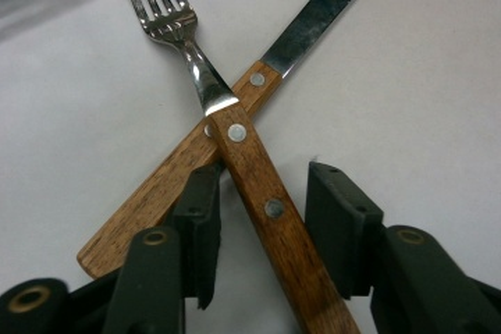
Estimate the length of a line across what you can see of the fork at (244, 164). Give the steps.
Physical size ≈ 1.3 cm
Endpoints: (229, 173), (266, 154)
Size in pixels = √((266 − 229)² + (173 − 154)²) = 42 px
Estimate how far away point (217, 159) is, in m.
0.109
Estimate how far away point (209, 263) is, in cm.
7.0
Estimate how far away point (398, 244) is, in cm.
6.1
